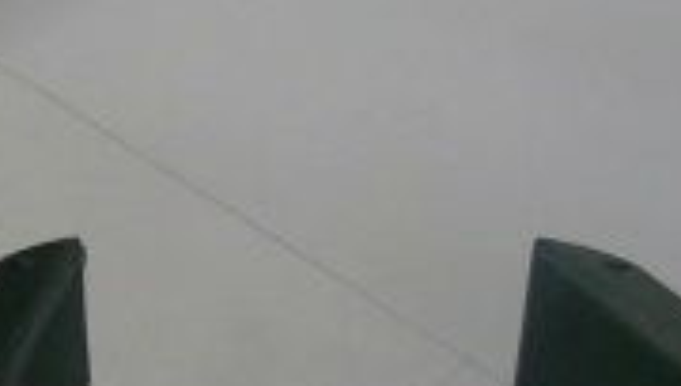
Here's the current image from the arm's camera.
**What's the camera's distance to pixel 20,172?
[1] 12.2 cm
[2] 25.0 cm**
[2]

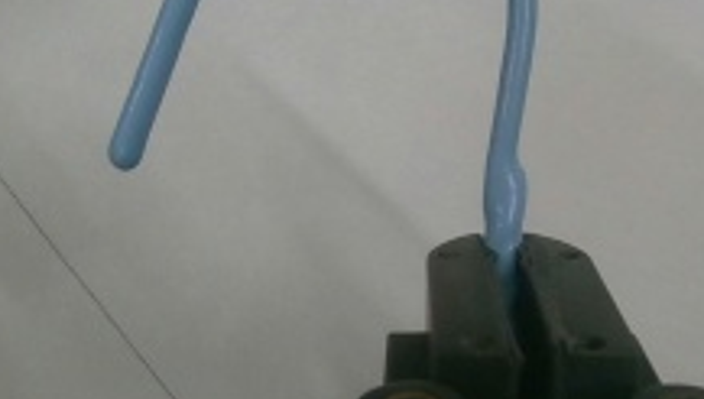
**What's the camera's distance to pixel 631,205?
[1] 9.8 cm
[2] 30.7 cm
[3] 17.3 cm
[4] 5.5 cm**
[3]

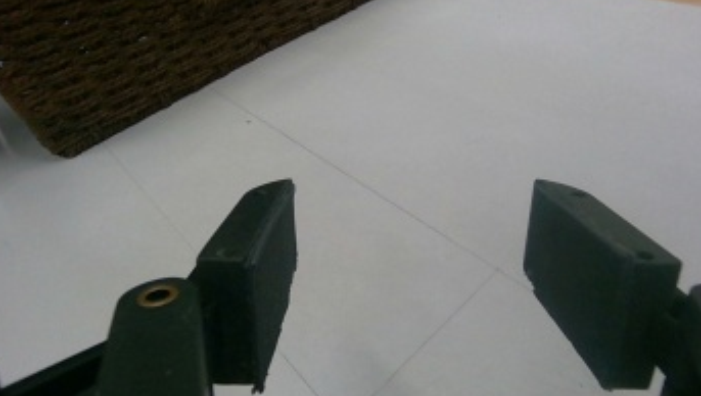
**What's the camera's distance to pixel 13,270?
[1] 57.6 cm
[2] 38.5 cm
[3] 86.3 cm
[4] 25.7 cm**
[4]

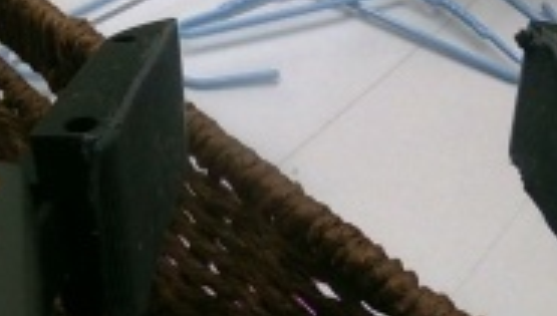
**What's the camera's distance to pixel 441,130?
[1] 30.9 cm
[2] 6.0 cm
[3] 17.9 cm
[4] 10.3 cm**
[1]

